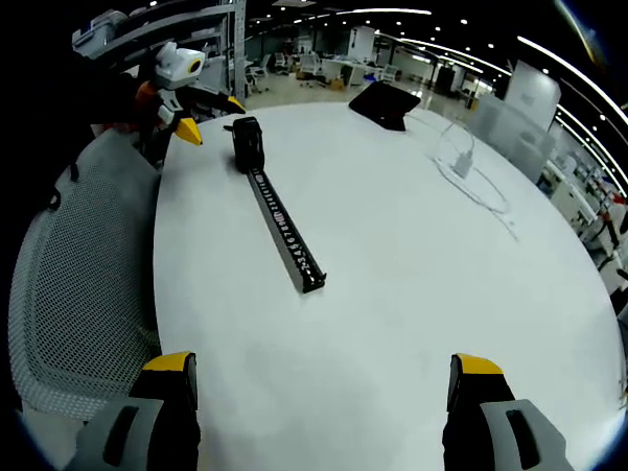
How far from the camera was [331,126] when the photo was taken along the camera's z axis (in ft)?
1.69

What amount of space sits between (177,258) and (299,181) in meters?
0.22

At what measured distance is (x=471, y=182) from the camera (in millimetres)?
424

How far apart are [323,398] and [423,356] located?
4.34 inches

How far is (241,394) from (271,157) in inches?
14.82

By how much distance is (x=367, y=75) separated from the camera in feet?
11.42

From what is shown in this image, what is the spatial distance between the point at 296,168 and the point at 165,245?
0.24 meters

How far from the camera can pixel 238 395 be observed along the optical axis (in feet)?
0.49

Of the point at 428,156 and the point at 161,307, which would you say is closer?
the point at 161,307

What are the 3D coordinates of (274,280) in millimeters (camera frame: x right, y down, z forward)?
(-43, 48, 232)

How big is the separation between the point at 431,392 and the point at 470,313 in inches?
4.52

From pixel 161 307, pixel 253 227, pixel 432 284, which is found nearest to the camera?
pixel 161 307

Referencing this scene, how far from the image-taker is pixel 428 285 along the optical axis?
239 millimetres

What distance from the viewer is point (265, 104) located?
8.475 ft

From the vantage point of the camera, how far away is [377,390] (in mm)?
162

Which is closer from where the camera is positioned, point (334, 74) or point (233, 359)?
point (233, 359)

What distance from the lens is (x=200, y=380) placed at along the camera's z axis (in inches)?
5.97

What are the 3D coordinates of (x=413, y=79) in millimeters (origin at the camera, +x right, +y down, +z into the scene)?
(2490, -4076, 4254)

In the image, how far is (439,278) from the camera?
9.70 inches

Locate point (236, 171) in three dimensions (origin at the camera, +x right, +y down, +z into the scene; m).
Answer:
(-0.136, -0.112, 0.361)

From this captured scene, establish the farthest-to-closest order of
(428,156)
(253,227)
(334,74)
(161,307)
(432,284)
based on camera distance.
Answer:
(334,74), (428,156), (253,227), (432,284), (161,307)

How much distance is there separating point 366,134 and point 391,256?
37.0 cm

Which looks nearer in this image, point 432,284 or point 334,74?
point 432,284
